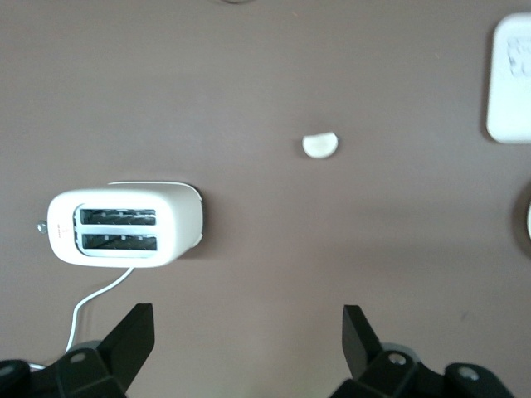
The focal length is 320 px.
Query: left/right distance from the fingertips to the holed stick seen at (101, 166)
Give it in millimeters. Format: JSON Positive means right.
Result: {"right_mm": null}
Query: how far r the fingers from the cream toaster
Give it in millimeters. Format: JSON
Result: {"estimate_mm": 449}
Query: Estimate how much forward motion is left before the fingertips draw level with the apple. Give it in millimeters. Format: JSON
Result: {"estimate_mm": null}
